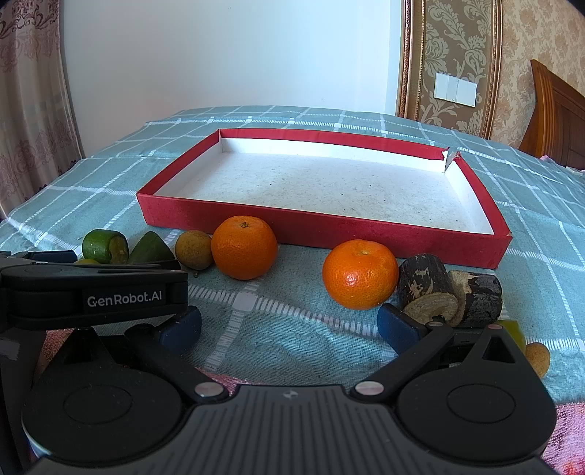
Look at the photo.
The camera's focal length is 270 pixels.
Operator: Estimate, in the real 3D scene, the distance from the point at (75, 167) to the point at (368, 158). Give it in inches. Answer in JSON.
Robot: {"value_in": 20.6}
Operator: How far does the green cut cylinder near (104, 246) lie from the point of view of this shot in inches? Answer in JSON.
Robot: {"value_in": 6.5}
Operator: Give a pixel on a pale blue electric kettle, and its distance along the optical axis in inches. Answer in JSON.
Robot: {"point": null, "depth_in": null}
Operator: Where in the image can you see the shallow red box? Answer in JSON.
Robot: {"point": [293, 225]}
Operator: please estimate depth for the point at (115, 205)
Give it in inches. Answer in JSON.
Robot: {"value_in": 10.5}
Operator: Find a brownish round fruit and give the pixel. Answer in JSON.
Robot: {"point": [194, 249]}
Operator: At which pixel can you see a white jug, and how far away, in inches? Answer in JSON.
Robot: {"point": null, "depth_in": null}
